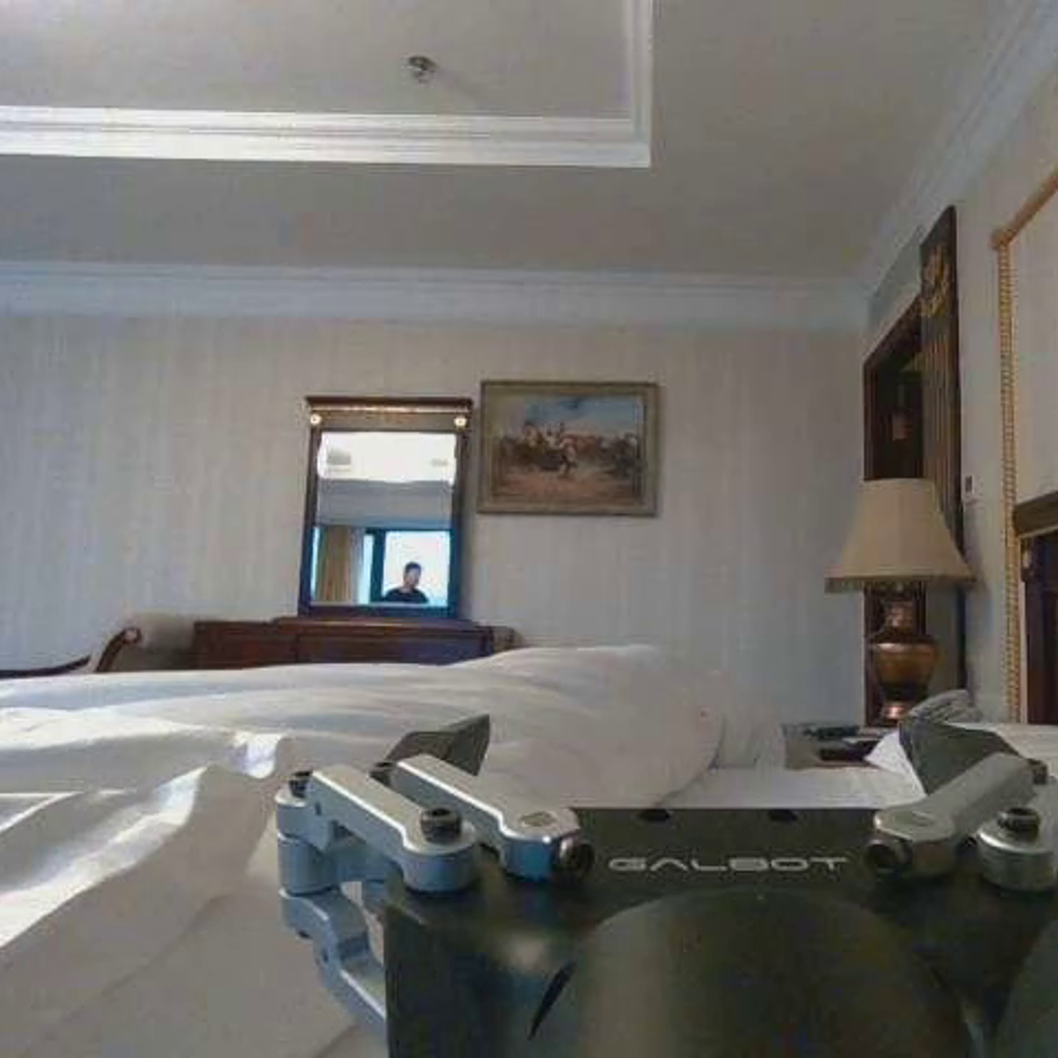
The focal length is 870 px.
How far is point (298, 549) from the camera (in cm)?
376.8
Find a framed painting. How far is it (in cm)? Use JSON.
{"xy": [565, 446], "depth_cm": 383.5}
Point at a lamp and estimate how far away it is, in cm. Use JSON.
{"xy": [898, 549], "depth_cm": 236.3}
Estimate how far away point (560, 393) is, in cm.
386.1
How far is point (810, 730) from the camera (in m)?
2.334
